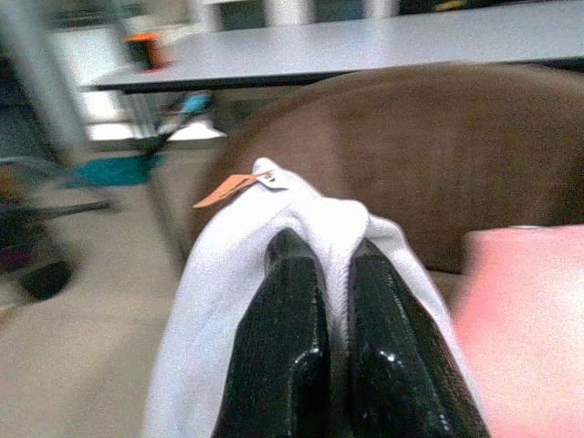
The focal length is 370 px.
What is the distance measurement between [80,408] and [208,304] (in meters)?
1.053

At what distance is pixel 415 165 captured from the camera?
62.2 centimetres

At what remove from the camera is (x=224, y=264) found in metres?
0.116

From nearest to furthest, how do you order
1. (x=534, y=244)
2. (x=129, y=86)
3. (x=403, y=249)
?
(x=403, y=249) → (x=534, y=244) → (x=129, y=86)

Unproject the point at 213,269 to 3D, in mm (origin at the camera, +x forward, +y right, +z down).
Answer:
(118, -25, 17)

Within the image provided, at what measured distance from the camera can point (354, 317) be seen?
6.6cm

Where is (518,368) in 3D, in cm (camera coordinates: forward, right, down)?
(38.6, 23.6, 15.9)

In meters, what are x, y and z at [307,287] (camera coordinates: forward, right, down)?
(0.069, 0.003, 0.013)

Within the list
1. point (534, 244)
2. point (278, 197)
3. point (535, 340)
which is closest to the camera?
point (278, 197)

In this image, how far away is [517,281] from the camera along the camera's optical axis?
467mm

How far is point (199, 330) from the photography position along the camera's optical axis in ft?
0.356

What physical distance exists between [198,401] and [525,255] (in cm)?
52.3

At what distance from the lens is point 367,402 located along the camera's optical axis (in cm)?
6.1

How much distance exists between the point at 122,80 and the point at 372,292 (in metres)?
0.979

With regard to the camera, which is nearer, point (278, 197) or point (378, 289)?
point (378, 289)

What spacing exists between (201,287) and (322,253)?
54 mm

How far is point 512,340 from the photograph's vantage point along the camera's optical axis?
409 millimetres

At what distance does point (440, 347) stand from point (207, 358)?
0.207 ft

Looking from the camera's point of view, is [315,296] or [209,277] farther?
[209,277]

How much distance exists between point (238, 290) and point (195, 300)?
0.067 feet

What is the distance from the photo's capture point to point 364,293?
0.068m

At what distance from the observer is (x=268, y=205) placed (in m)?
0.133

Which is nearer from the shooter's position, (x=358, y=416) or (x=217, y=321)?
(x=358, y=416)
